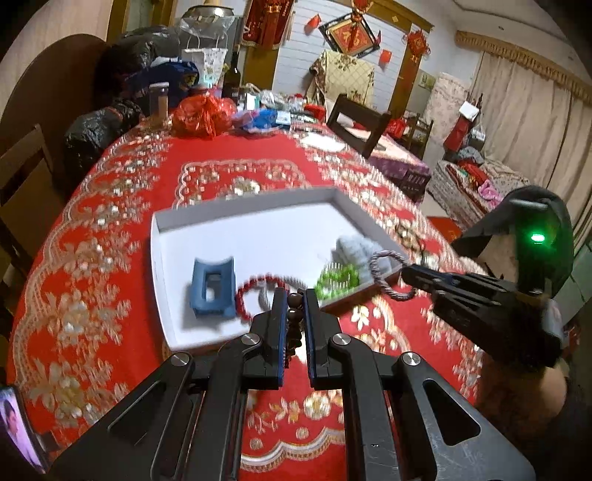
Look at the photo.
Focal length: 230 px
How far away from the viewer does the spot at pixel column 470, row 231 sit?
Answer:
about 933mm
Who is nearer to the camera, the spot at pixel column 220, row 299 or the spot at pixel column 240, row 369?
Answer:
the spot at pixel column 240, row 369
So how far away from us is the spot at pixel column 227, row 144 in this picture?
Answer:
about 598mm
Distance of the spot at pixel column 407, row 69 from the lens?
Answer:
about 2325mm
Let me check the distance from the spot at pixel column 273, row 402 to the spot at pixel column 407, row 69.
Answer:
about 3853mm
If you measured straight from the spot at pixel column 220, row 299 to the spot at pixel column 470, row 231 with a ruler, what would you get?
Answer:
about 1237mm
Could you estimate how far the spot at pixel column 327, row 267 is from the camera?
Answer:
about 317mm
